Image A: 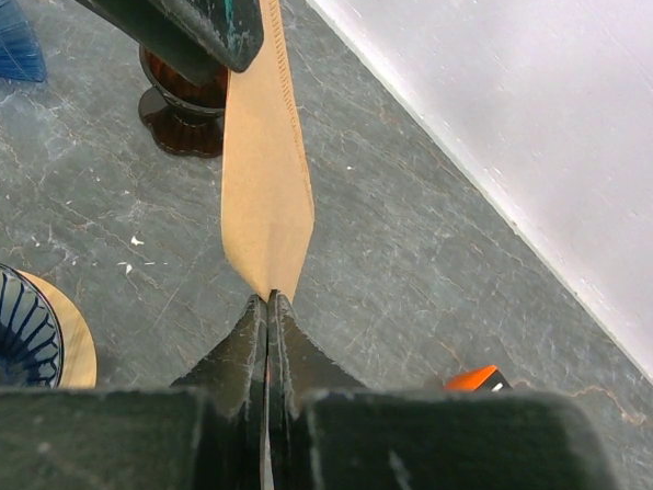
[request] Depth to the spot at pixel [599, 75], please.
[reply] The range from the camera to the spot at pixel [599, 75] is 45.7 cm.
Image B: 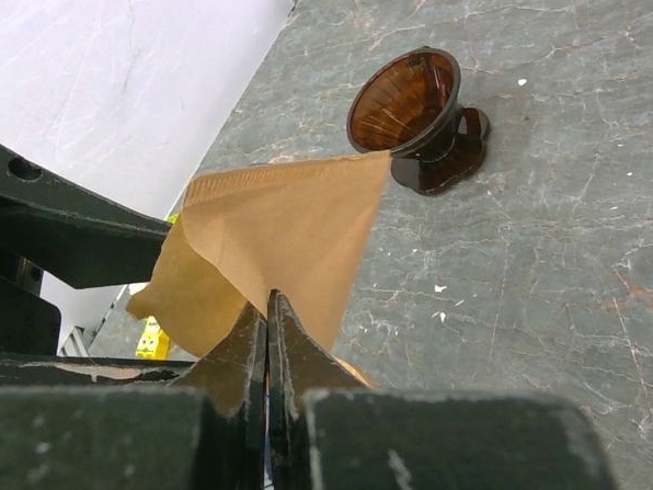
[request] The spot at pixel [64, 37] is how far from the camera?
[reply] Looking through the camera, the spot at pixel [64, 37] is about 64.7 cm away.
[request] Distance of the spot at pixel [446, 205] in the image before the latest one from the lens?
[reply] The spot at pixel [446, 205] in the image before the latest one sits 54.3 cm from the camera.
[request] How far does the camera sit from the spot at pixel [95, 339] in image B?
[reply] The spot at pixel [95, 339] in image B appears at a camera distance of 73.6 cm.
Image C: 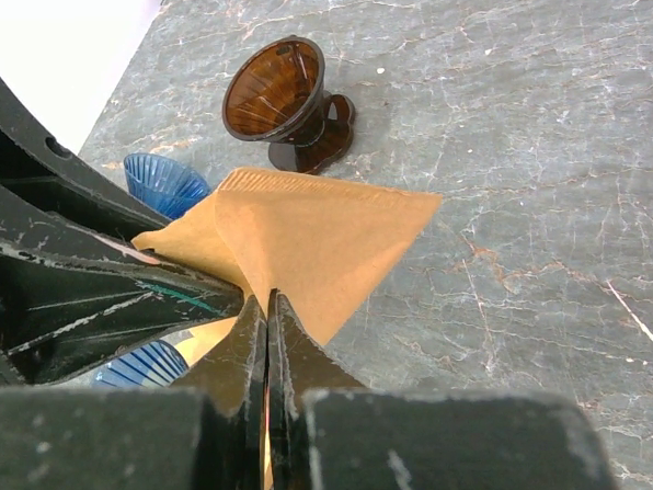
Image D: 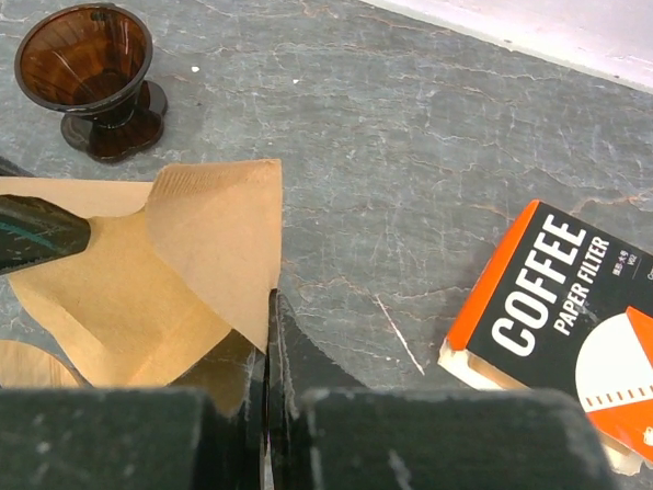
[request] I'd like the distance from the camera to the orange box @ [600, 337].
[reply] Measured from the camera, the orange box @ [600, 337] is 32.0 cm away.
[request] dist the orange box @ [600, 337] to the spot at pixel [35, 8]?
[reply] The distance of the orange box @ [600, 337] from the spot at pixel [35, 8] is about 58.4 cm.
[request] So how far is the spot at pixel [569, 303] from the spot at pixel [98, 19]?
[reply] The spot at pixel [569, 303] and the spot at pixel [98, 19] are 41.4 cm apart.
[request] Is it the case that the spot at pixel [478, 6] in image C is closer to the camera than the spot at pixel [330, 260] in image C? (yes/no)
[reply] no
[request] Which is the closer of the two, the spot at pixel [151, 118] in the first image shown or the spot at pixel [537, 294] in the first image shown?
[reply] For the spot at pixel [151, 118] in the first image shown versus the spot at pixel [537, 294] in the first image shown, closer to the camera is the spot at pixel [151, 118] in the first image shown.
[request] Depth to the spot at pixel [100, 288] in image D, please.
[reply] The distance from the camera to the spot at pixel [100, 288] in image D is 15.1 cm.
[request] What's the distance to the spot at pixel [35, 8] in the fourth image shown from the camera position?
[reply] From the lens, the spot at pixel [35, 8] in the fourth image shown is about 46.2 cm away.
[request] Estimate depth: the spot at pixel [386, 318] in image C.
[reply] The spot at pixel [386, 318] in image C is at a depth of 37.4 cm.
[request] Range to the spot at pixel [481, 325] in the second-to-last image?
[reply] The image puts the spot at pixel [481, 325] in the second-to-last image at a depth of 34.1 cm.
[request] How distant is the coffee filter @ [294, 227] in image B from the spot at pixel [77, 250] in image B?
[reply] Between the spot at pixel [77, 250] in image B and the coffee filter @ [294, 227] in image B, the distance is 7.5 cm.
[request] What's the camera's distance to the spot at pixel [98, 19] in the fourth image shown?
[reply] The range from the camera to the spot at pixel [98, 19] in the fourth image shown is 37.1 cm.
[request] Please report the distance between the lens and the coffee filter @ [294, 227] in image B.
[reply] Looking through the camera, the coffee filter @ [294, 227] in image B is about 14.6 cm away.
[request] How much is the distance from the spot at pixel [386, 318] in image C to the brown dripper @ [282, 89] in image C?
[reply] The Euclidean distance from the spot at pixel [386, 318] in image C to the brown dripper @ [282, 89] in image C measures 24.2 cm.
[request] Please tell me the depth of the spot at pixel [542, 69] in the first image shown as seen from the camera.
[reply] The estimated depth of the spot at pixel [542, 69] in the first image shown from the camera is 48.4 cm.
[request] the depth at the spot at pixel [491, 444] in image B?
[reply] The range from the camera to the spot at pixel [491, 444] in image B is 3.3 cm.
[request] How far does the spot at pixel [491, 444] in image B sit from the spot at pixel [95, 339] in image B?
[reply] The spot at pixel [95, 339] in image B and the spot at pixel [491, 444] in image B are 81.6 cm apart.
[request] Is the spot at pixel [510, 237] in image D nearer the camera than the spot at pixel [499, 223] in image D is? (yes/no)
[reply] yes
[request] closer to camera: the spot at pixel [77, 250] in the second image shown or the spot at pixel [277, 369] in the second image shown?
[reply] Between the spot at pixel [77, 250] in the second image shown and the spot at pixel [277, 369] in the second image shown, the one closer to the camera is the spot at pixel [277, 369] in the second image shown.
